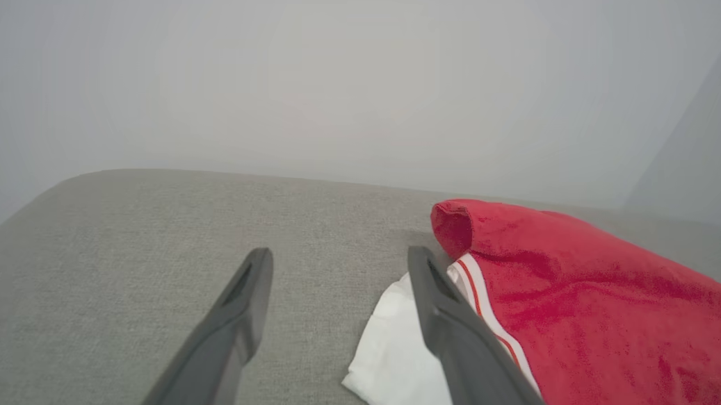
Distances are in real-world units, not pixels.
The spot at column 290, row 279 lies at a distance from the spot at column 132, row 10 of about 45.8 centimeters.
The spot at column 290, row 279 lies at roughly 27.5 centimeters from the camera.
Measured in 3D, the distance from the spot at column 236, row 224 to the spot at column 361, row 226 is 12.5 centimeters.
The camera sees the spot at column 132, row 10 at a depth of 45.0 centimeters.
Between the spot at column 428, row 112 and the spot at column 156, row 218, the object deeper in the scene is the spot at column 428, row 112.
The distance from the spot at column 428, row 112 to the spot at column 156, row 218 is 44.2 centimeters.
